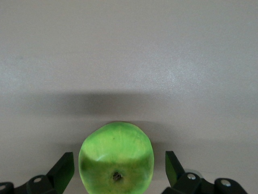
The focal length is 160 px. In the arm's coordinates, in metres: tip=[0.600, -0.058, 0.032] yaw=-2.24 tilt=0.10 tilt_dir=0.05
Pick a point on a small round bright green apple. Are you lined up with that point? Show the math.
Small round bright green apple: at (117, 158)
Where the gripper would land: (119, 154)
Gap right in the picture: about 0.001 m
Gap up in the picture: about 0.006 m, ignoring height (the point only appears below the landing spot because of the viewpoint)
Picture right, in the arm's axes = (cos(yaw), sin(yaw)) = (cos(-2.24), sin(-2.24)) = (-0.620, -0.784)
Picture up, in the arm's axes = (-sin(yaw), cos(yaw)) = (0.784, -0.620)
Move = gap right * picture right + gap up * picture up = 0.001 * (-0.620, -0.784) + 0.006 * (0.784, -0.620) = (0.004, -0.005) m
Target = tip + move = (0.600, -0.058) + (0.004, -0.005) = (0.604, -0.063) m
Distance to move = sqrt(0.004^2 + (-0.005)^2) = 0.006 m
Lined up (within 0.02 m)? 0.006 < 0.02, so yes
